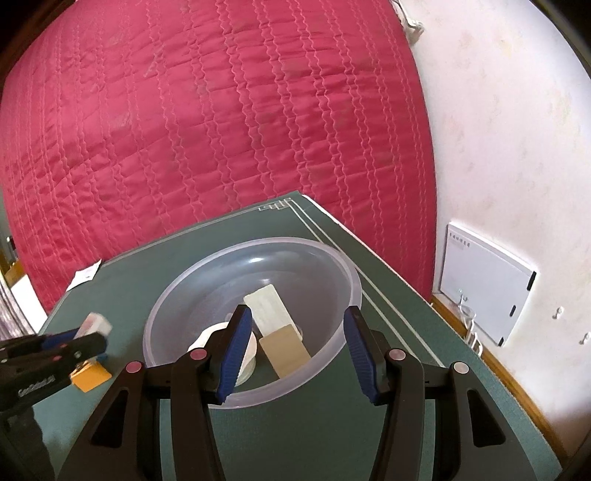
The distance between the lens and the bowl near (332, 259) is 24.4 cm.
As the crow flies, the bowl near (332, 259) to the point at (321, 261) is 1.9 cm.
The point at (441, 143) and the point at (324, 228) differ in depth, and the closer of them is the point at (324, 228).
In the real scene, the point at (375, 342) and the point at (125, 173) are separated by 67.2 cm, point to point.
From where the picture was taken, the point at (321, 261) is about 25.9 cm away.
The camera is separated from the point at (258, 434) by 12.3 cm.
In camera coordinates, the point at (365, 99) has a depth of 52.4 cm.
